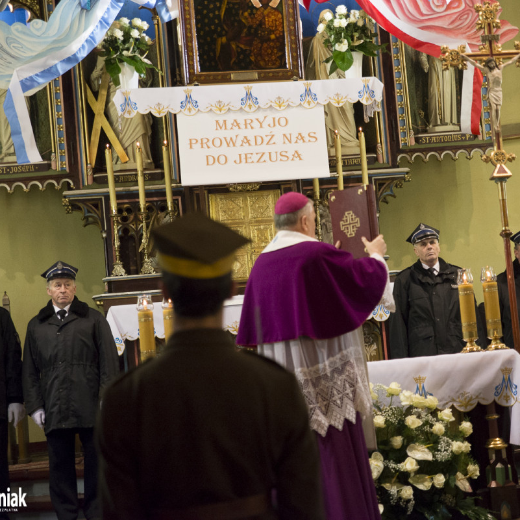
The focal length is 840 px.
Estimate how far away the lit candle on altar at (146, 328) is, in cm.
470.3
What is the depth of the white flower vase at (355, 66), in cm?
752.3
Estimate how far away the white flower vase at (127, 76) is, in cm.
727.7
